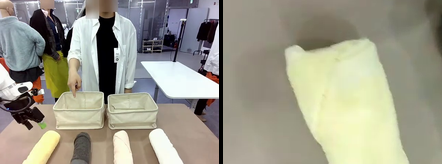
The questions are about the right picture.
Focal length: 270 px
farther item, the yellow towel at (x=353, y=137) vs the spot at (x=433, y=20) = The spot at (x=433, y=20)
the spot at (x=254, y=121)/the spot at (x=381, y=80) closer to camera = The spot at (x=381, y=80)
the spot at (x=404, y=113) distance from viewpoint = 293 millimetres
